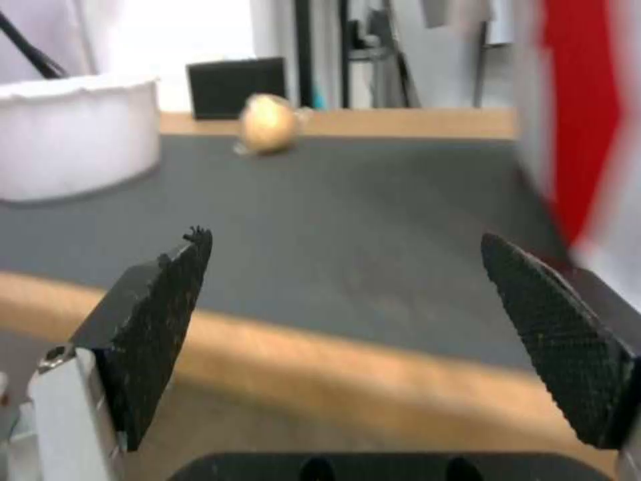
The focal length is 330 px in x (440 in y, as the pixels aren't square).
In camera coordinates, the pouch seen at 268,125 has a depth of 467 mm.
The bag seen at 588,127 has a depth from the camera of 175 mm.
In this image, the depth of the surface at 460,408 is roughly 164 mm.
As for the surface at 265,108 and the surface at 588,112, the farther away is the surface at 265,108.
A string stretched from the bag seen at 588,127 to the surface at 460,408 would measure 133 mm.
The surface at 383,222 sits 302 mm from the camera.
